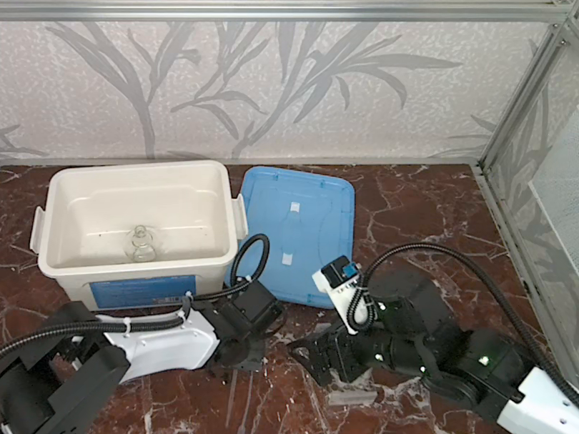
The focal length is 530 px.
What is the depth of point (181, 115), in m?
1.182
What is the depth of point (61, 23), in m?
1.008
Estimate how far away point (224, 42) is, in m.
1.045
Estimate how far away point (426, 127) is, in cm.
121.9
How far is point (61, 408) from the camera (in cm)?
47.5
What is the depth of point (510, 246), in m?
1.118
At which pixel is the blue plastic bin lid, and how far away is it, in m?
(252, 262), 1.051 m
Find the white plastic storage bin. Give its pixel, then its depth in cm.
(109, 235), 109.8 cm
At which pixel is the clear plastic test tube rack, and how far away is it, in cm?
(353, 392), 86.4 cm
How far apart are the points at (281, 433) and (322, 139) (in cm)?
67.5
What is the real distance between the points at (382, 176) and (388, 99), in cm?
17.6
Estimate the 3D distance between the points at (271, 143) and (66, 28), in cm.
51.4
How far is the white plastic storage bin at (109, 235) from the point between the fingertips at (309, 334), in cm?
50.9
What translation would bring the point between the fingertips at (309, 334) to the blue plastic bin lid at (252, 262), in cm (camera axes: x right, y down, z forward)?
-6.0, -7.3, 29.5
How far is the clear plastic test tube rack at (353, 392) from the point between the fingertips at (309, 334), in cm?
18.7
